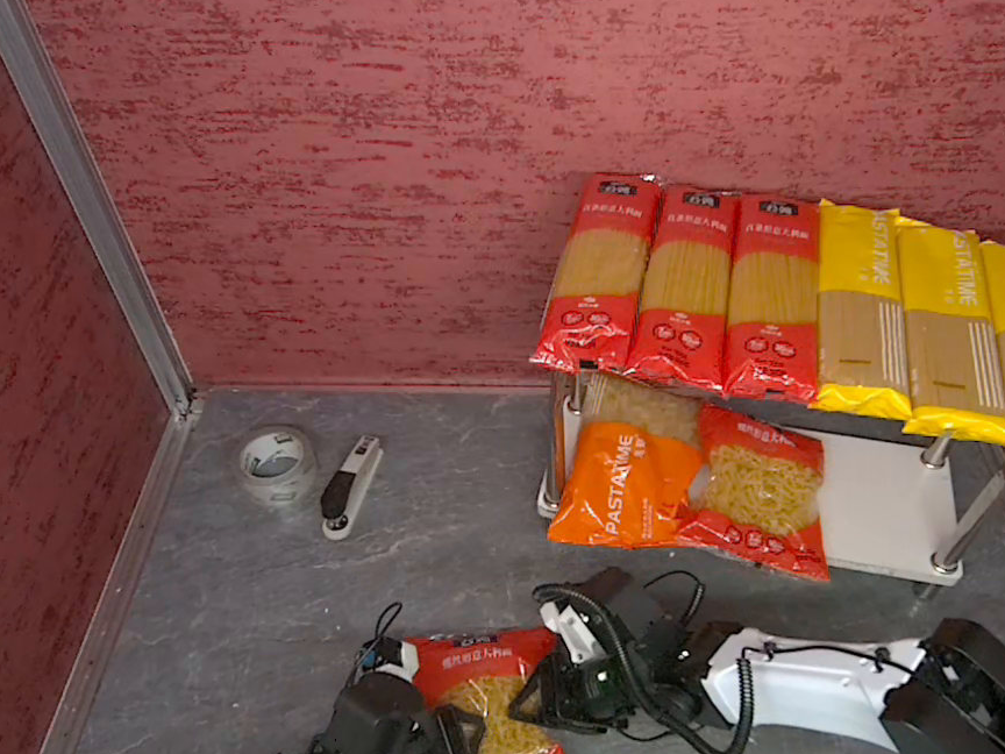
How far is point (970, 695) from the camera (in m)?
0.535
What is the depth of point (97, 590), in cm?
106.3
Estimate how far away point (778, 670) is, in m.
0.610
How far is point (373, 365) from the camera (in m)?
1.232
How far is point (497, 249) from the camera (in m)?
1.070
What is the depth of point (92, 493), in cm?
104.7
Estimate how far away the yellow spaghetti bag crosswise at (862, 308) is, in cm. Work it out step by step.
Real size ≈ 7.8 cm
Edge pixels: (819, 306), (904, 310)
Apparent size = √((904 − 819)² + (310 − 306)²) = 85 px
Focal length ≈ 840 px
Distance = focal length × real size / apparent size = 840 × 7.8 / 85 = 77.1 cm
